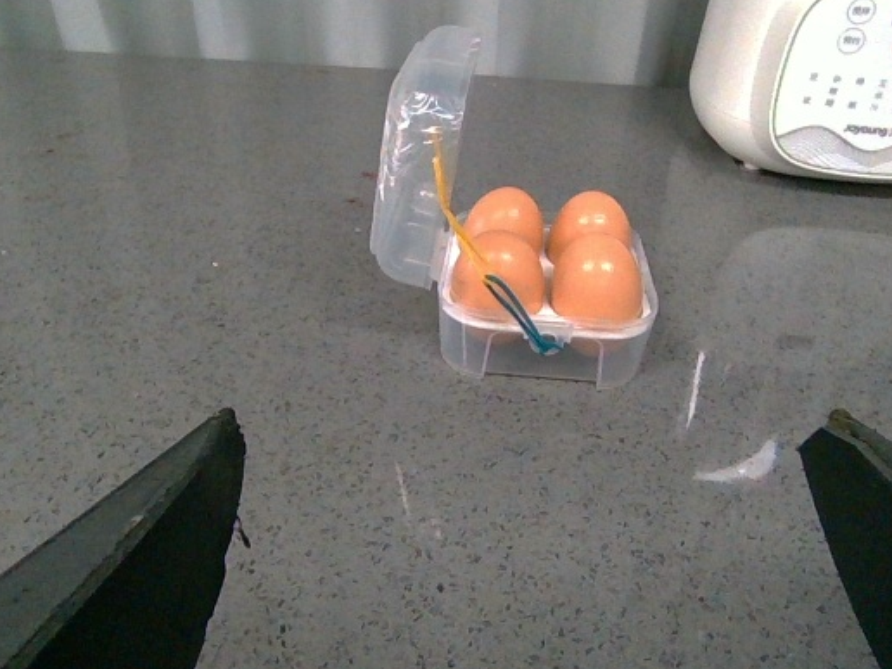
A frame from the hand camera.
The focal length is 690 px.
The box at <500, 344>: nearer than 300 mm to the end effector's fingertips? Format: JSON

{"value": true}

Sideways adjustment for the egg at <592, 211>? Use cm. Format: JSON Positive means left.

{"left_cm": -5.5}

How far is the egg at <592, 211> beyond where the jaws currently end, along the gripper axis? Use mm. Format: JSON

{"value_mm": 235}

